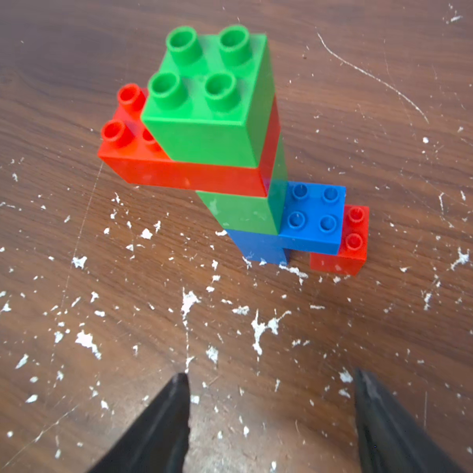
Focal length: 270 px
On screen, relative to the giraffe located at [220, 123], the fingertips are lower.
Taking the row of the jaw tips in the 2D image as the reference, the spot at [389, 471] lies below it.
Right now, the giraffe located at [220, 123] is 0.08m from the gripper tips.
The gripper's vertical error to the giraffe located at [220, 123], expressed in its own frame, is 0.08m up.
